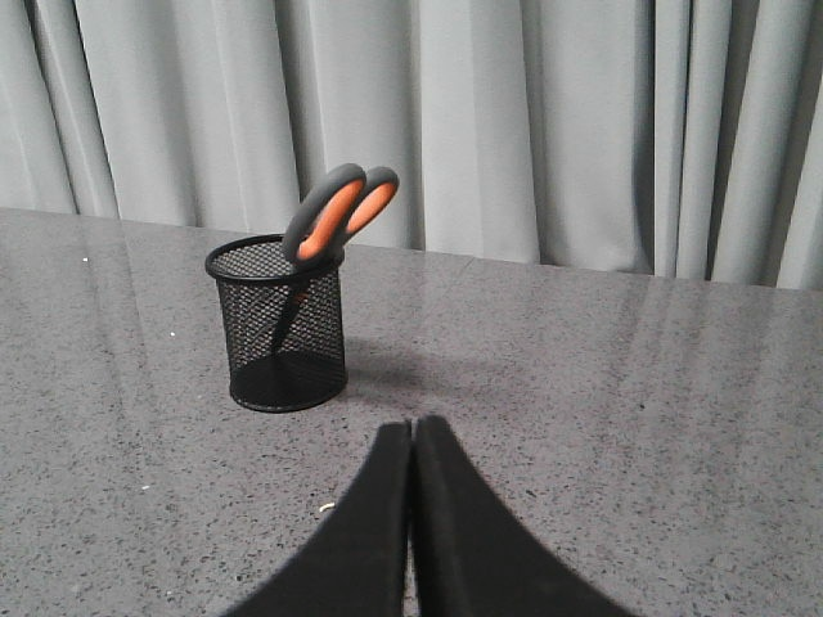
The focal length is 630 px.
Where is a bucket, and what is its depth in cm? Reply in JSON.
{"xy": [283, 328], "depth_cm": 39.3}
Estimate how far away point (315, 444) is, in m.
0.381
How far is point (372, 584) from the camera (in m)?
0.066
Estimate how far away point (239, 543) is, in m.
0.307
